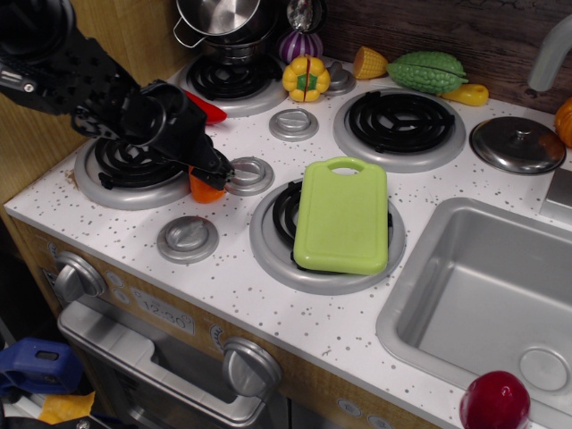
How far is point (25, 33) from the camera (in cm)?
26.3
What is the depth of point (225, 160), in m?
0.462
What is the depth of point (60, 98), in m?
0.301
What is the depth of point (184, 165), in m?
0.511
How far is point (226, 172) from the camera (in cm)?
44.5
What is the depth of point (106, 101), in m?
0.380
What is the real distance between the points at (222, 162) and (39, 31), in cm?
21.3
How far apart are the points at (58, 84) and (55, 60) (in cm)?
1.5
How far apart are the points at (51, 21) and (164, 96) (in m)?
0.142
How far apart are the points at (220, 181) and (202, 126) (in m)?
0.061
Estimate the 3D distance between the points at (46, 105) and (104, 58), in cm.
5.4
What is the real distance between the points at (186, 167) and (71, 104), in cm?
20.3
